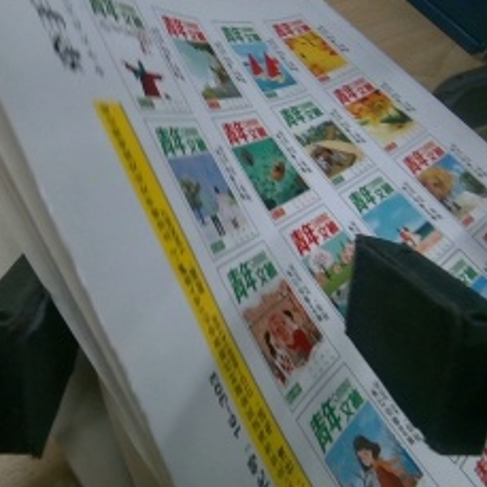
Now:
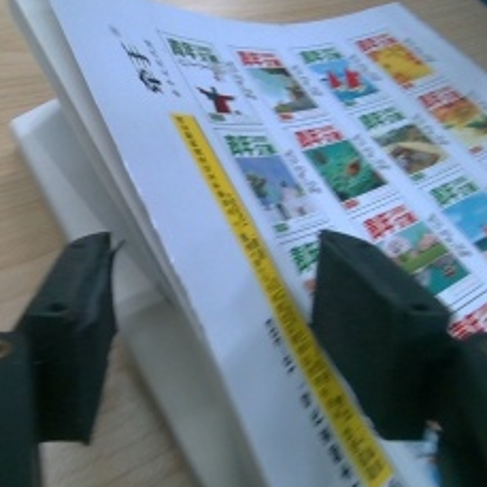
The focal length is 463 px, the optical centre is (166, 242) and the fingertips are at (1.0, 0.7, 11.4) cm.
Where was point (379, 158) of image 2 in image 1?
[301, 160]
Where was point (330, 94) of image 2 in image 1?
[253, 82]
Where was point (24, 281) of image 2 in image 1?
out of view
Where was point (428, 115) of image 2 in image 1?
[344, 111]
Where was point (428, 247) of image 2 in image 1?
[350, 260]
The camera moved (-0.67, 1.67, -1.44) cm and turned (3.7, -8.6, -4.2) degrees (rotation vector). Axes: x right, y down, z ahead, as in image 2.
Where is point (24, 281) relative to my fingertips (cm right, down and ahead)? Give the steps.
In image 1: out of view, so can't triangulate
Depth ≈ 14.1 cm
Right of the camera = (x - centre x) × depth / focal length = (24 - 166) × 14.1 / 463 = -4.3 cm
Down from the camera = (y - centre y) × depth / focal length = (281 - 242) × 14.1 / 463 = 1.2 cm
From the fingertips = (right, down, depth) - fingertips = (-4.3, 1.2, 14.1) - (1.0, 0.7, 11.4) = (-5.3, 0.5, 2.7) cm
If I closed now, would that point be between the fingertips? no
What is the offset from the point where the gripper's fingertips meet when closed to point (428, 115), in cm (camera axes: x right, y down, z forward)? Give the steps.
In image 1: (344, 111)
Lens distortion: small
With the camera's turn undone = (344, 111) rotated by (-3.7, 8.6, 4.2) degrees = (435, 151)
Parallax in y = 151 - 115 = 36 px
Pixels from centre = 151 - 242 = -91 px
Depth = (focal length × move down - pixels from centre × move ahead) / parallax = (463 × 1.67 - (-91) × (-1.44)) / 36 = (773.21 - 131.04) / 36 = 642.17 / 36 = 17.8 cm
Right of the camera = (x - centre x) × depth / focal length = (428 - 166) × 17.8 / 463 = 10.1 cm
Down from the camera = (y - centre y) × depth / focal length = (115 - 242) × 17.8 / 463 = -4.9 cm
From the fingertips = (right, down, depth) - fingertips = (10.1, -4.9, 17.8) - (1.0, 0.7, 11.4) = (9.1, -5.6, 6.4) cm
If I closed now, would that point be between the fingertips? no
